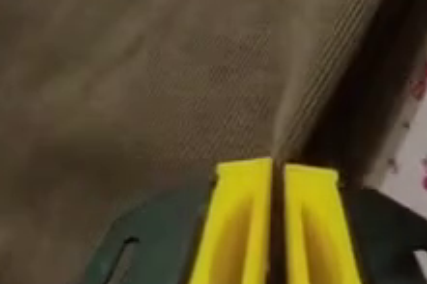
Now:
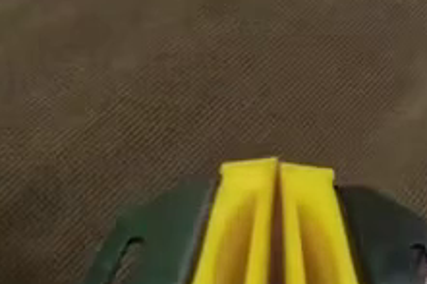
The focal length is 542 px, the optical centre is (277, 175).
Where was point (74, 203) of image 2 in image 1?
[106, 74]
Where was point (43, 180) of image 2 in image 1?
[76, 60]
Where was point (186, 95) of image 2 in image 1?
out of view
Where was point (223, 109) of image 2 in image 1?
out of view
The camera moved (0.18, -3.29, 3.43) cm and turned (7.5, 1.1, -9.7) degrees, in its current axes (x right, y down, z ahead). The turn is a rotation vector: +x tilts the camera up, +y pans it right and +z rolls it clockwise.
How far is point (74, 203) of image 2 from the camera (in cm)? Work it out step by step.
Match in image 1: (106, 74)
Lens distortion: too large to triangulate
Estimated depth ≈ 17.3 cm
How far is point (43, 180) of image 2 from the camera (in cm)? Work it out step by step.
Match in image 1: (76, 60)
Lens distortion: too large to triangulate
Estimated depth ≈ 17.1 cm
